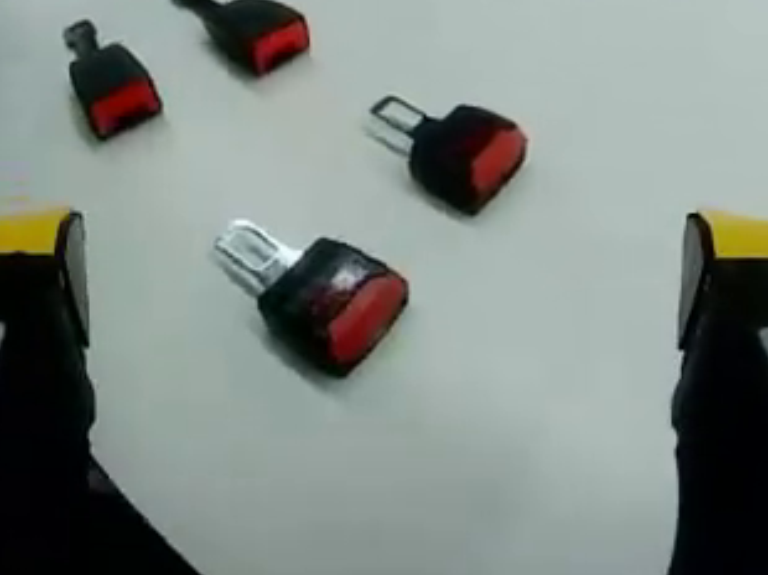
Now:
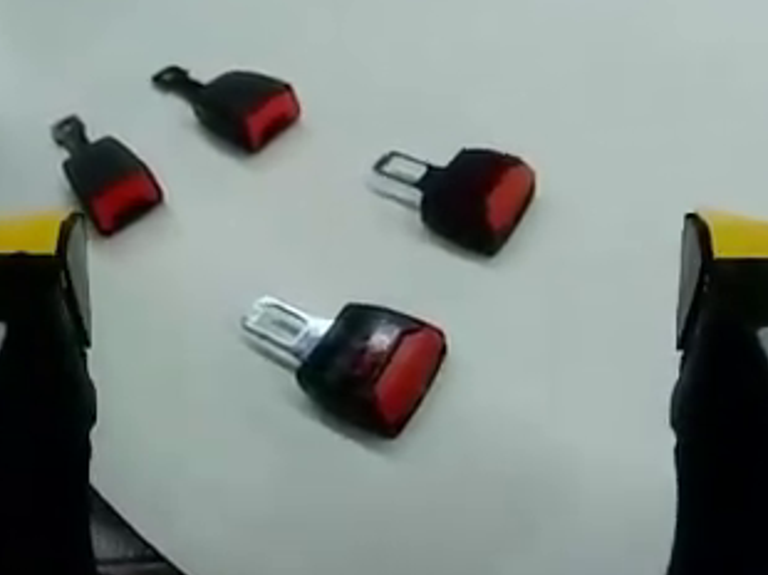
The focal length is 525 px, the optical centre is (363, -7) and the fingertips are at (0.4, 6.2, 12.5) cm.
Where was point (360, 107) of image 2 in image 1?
[368, 48]
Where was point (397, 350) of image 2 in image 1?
[359, 292]
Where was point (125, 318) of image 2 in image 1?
[108, 224]
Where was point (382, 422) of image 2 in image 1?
[333, 362]
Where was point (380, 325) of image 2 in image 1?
[346, 264]
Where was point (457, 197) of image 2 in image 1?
[446, 151]
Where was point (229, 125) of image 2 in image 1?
[238, 47]
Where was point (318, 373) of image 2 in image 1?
[279, 303]
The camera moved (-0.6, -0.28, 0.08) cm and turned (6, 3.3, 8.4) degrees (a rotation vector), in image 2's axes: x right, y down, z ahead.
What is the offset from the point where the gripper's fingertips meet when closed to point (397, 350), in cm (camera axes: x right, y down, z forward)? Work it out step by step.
In image 1: (359, 292)
Lens distortion: too large to triangulate
Estimated depth: about 16.8 cm
Right of the camera: about 1.3 cm
Down from the camera: about 13.8 cm
Offset = (right, down, depth) - fingertips = (1.3, 13.8, 16.8) - (0.4, 6.2, 12.5) = (0.9, 7.6, 4.3) cm
Between the fingers? no
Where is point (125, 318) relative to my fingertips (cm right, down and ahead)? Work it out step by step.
In image 1: (108, 224)
Lens distortion: too large to triangulate
Estimated depth: about 21.7 cm
Right of the camera: about -12.6 cm
Down from the camera: about 17.2 cm
Offset = (right, down, depth) - fingertips = (-12.6, 17.2, 21.7) - (0.4, 6.2, 12.5) = (-13.0, 11.0, 9.2) cm
Between the fingers? no
